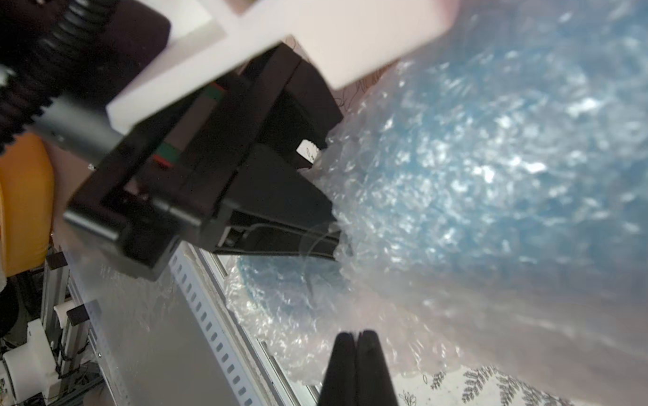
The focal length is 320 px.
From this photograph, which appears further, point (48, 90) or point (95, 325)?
point (95, 325)

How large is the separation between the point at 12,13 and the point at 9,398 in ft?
3.488

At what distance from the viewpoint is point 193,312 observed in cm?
36.2

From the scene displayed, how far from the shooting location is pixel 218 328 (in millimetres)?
335

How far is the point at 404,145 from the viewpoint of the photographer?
0.071 m

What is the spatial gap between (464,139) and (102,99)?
0.101m

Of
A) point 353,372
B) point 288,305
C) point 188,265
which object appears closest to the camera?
point 353,372

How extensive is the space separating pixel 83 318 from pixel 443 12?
2.623 ft

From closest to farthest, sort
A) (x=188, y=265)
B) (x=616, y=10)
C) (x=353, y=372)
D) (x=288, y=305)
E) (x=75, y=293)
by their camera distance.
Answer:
(x=616, y=10) < (x=353, y=372) < (x=288, y=305) < (x=188, y=265) < (x=75, y=293)

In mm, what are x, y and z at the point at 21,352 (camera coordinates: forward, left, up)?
(839, 694, -317)

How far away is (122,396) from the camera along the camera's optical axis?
61.5cm

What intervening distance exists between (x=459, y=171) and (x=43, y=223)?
829 mm

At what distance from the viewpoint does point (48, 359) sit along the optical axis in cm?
83.3

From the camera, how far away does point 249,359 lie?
0.306 m

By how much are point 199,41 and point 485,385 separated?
0.190 meters

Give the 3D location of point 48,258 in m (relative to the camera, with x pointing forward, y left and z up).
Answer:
(0.686, 0.532, -0.096)

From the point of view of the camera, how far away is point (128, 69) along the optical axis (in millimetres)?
98

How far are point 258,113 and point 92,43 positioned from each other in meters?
0.045

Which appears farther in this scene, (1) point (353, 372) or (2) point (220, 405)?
(2) point (220, 405)

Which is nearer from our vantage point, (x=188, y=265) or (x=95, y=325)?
(x=188, y=265)

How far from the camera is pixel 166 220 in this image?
0.091 m

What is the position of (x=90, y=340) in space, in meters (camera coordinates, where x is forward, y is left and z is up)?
(0.684, 0.445, -0.242)

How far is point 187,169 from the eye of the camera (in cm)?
8.9
